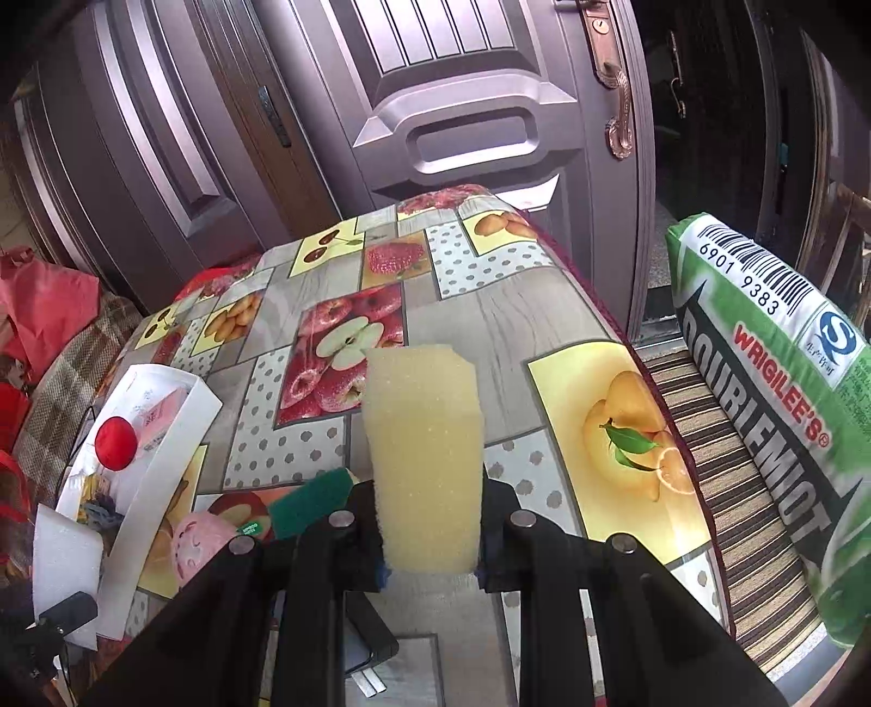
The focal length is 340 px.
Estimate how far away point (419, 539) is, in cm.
7.5
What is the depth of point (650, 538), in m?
0.13
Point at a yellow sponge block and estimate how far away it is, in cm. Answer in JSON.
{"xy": [422, 408], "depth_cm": 7.2}
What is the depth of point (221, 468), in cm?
24.3
